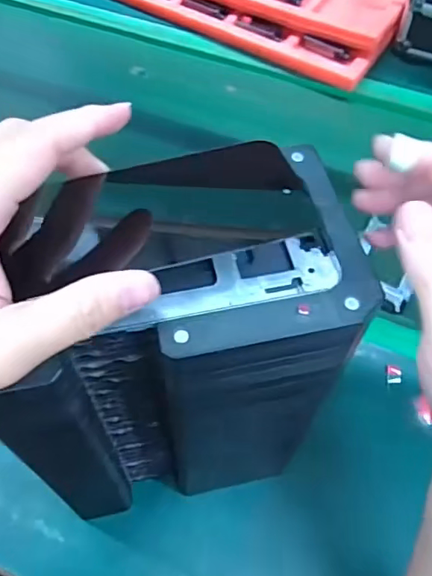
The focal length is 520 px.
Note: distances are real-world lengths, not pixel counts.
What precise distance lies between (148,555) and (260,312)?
314 mm

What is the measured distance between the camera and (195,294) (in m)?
0.240

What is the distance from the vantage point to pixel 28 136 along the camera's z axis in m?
0.195

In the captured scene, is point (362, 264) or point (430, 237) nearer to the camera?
point (430, 237)

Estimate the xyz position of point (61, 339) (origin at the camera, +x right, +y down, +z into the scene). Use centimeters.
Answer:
(-5.6, 1.8, 19.0)

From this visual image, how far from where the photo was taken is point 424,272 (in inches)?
8.19

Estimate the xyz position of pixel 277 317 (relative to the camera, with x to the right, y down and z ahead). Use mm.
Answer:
(27, 13, 232)

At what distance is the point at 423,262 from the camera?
20.8 centimetres

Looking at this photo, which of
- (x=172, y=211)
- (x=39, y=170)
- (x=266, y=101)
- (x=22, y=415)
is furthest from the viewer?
(x=266, y=101)

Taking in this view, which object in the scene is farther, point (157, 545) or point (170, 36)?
point (170, 36)

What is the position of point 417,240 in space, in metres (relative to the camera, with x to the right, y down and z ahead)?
(0.080, -0.019, 0.209)

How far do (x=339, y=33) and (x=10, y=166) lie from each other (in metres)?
0.694

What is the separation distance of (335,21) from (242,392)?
0.676 m

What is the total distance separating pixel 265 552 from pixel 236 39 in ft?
2.303

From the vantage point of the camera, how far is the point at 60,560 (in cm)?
43.5

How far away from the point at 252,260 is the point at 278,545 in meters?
0.306

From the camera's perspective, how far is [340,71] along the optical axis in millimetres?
756

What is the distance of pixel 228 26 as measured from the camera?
0.806m

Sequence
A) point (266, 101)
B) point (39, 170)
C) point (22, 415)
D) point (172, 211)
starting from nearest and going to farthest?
point (39, 170)
point (22, 415)
point (172, 211)
point (266, 101)

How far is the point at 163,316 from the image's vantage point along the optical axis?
0.764 ft

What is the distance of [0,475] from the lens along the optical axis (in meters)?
0.461

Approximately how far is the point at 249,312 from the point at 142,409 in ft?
0.419
